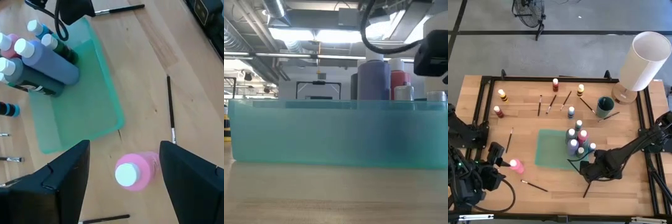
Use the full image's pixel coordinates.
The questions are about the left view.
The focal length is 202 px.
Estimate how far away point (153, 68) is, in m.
0.418
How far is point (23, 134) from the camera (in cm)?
52.8
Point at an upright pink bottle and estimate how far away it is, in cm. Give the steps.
Pixel: (132, 172)
Edges: (137, 153), (137, 190)
Size in pixels = 190 - 153 = 37 px
Physical size ≈ 4.8 cm
Distance from the camera = focal length · physical size / size in pixels = 202 · 4.8 / 37 = 26.2 cm
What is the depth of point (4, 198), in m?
0.035
